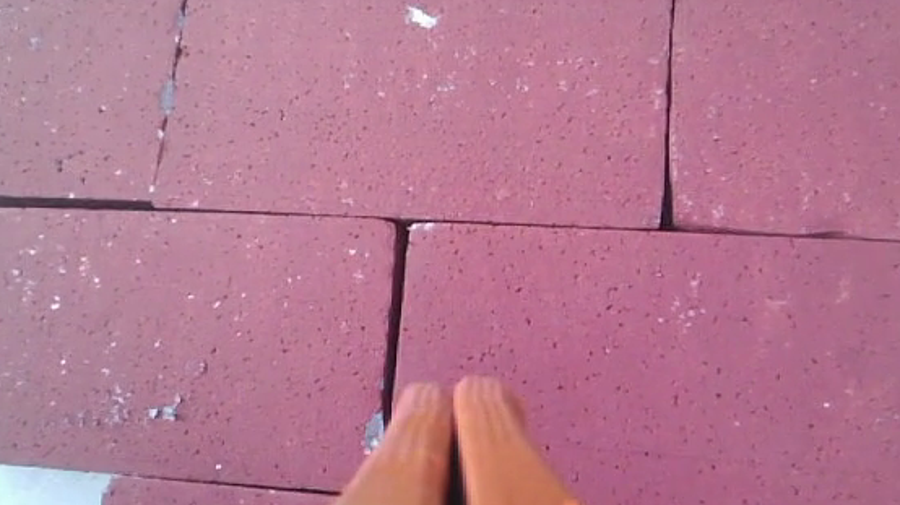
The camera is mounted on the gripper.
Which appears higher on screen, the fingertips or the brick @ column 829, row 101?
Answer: The brick @ column 829, row 101
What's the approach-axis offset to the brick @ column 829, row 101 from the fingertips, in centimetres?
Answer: 24
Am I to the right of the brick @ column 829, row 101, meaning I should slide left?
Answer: Nope
